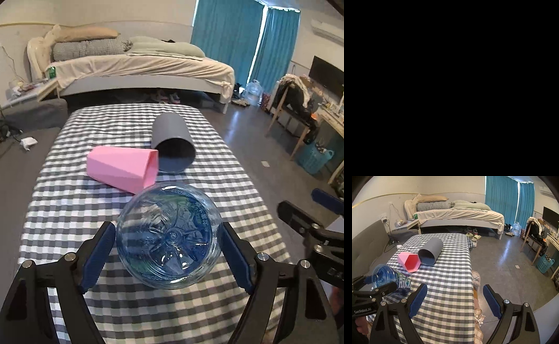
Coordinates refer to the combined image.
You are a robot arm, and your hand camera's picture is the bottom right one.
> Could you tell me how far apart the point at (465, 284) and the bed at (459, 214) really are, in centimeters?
151.5 centimetres
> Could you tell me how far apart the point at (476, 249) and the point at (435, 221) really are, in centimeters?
100.3 centimetres
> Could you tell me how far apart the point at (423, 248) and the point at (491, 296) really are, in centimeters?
23.6 centimetres
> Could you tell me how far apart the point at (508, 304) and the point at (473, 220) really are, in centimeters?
162.7 centimetres
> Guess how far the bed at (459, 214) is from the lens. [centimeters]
135.9 centimetres
